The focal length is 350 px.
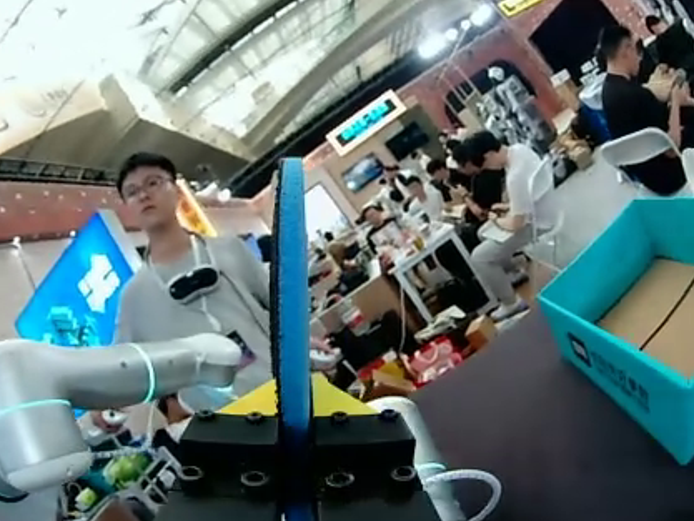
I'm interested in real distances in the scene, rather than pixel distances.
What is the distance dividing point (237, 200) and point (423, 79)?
450.5 centimetres

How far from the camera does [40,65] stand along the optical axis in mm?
2457

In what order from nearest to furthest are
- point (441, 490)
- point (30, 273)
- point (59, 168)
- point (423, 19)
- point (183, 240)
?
point (441, 490) → point (183, 240) → point (30, 273) → point (59, 168) → point (423, 19)

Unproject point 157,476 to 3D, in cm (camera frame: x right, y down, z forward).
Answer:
(-104.2, 127.8, 152.5)

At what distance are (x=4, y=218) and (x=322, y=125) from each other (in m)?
6.121

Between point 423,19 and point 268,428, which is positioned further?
point 423,19

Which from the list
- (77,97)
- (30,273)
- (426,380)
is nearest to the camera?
(426,380)

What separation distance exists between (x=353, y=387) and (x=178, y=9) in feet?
17.181

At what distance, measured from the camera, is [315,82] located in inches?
243.22

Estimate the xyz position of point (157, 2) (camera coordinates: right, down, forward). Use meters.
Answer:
(-2.416, -3.502, 3.242)

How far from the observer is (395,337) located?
244.4 centimetres

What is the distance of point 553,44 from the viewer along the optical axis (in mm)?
4223

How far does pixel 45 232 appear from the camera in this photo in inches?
93.68

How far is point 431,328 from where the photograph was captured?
81.25 inches

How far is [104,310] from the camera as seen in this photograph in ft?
3.935

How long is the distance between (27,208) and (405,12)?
6.504 metres

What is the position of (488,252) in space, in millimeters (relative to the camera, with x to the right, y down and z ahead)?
(899, -47, 2097)

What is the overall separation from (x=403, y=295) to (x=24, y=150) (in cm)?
488.6

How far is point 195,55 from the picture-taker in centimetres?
463.7

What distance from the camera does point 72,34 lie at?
2536 mm

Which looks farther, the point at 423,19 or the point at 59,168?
the point at 423,19

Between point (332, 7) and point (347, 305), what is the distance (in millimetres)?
5683

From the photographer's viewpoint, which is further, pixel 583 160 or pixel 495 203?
pixel 583 160
